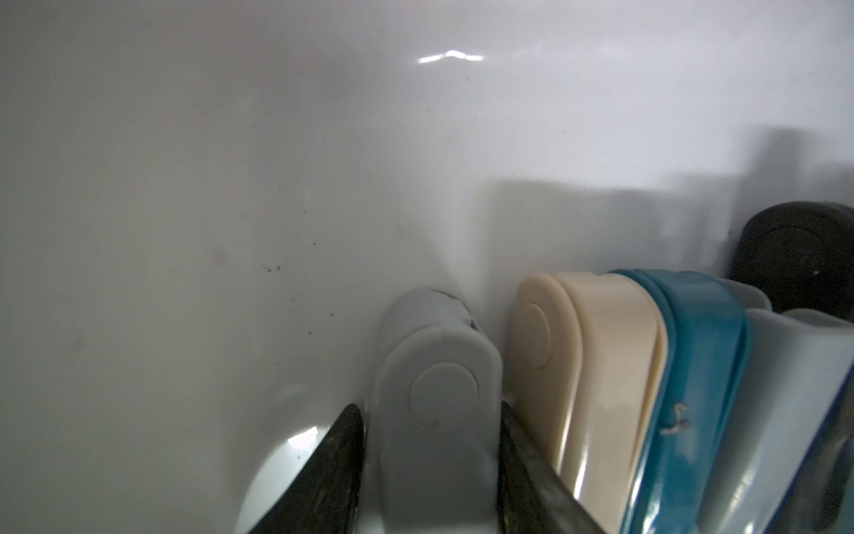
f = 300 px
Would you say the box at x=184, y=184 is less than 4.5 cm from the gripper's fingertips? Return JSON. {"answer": false}
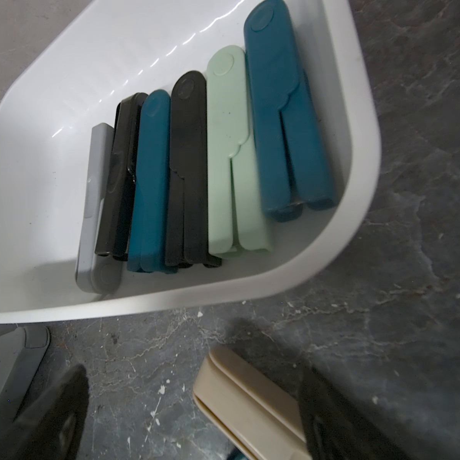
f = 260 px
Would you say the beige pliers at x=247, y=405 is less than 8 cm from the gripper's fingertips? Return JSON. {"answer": true}
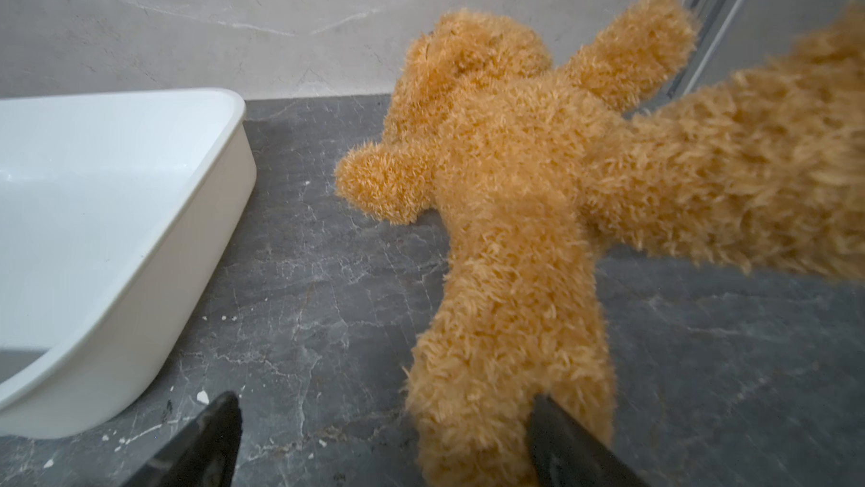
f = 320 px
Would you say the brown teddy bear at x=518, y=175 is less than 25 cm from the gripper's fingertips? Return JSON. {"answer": true}
